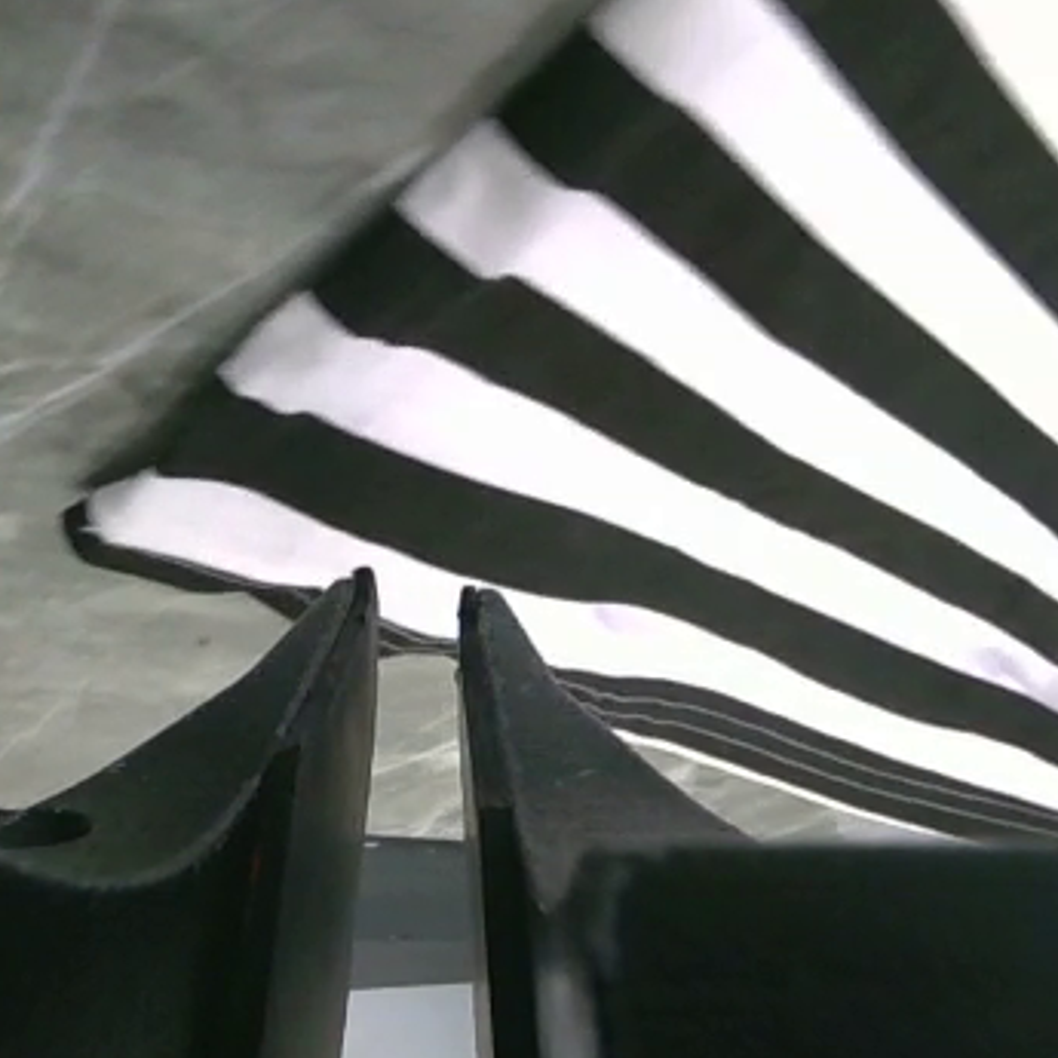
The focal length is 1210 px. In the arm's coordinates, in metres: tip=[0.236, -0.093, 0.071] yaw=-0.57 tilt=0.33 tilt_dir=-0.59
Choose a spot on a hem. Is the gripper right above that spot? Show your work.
Hem: at (814, 771)
Going straight down, the gripper lands at: (298, 277)
Gap right in the picture ≈ 0.143 m
Gap up in the picture ≈ -0.242 m
Picture right, in the arm's axes = (cos(yaw), sin(yaw)) = (cos(-0.57), sin(-0.57)) = (0.842, -0.540)
Picture up, in the arm's axes = (-sin(yaw), cos(yaw)) = (0.540, 0.842)
Move = gap right × picture right + gap up × picture up = 0.143 × (0.842, -0.540) + (-0.242) × (0.540, 0.842) = (-0.010, -0.281) m
Target = tip + move = (0.236, -0.093) + (-0.010, -0.281) = (0.226, -0.374) m
Distance to move = √((-0.010)² + (-0.281)²) = 0.281 m
Lined up (within 0.02 m)? 0.281 ≥ 0.02, so no
